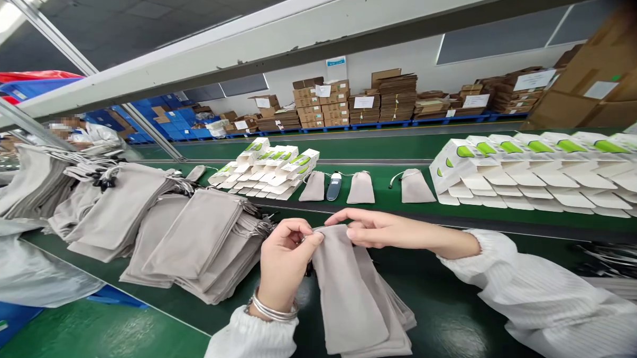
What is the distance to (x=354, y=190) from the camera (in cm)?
53.7

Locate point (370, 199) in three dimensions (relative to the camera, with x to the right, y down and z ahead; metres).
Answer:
(0.149, 0.080, 0.489)

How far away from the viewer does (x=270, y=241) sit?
21.8 cm

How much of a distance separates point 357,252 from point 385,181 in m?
0.382

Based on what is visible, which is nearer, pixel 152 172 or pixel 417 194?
pixel 152 172

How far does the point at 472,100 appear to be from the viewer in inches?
106.94

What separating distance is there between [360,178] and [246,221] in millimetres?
393

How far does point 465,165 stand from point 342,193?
0.332 m

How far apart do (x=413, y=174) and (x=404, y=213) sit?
198 mm

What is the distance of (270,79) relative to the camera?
14.256ft

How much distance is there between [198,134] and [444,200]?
5843mm

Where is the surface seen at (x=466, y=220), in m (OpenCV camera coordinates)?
(0.345, 0.131, 0.405)

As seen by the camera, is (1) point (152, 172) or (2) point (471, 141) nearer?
(1) point (152, 172)

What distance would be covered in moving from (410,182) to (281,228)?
18.26 inches

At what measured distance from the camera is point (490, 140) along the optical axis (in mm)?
503

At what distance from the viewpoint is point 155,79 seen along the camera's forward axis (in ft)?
1.086

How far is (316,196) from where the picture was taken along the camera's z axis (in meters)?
0.533

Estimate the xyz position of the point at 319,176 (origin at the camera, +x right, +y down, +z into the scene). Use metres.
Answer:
(0.001, -0.012, 0.620)

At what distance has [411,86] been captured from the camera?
8.415 ft

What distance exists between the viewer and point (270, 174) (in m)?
0.586
